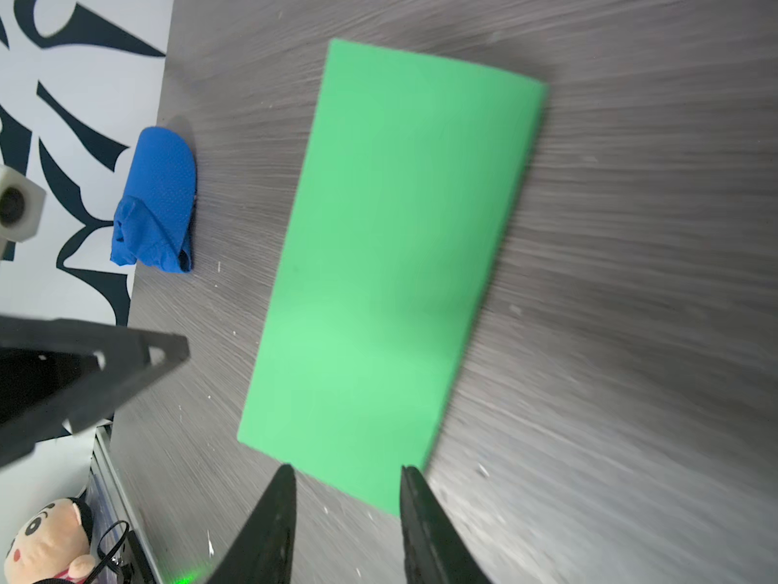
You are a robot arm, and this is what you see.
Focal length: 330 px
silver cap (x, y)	silver cap not found
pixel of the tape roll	not found
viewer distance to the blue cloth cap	0.355 metres
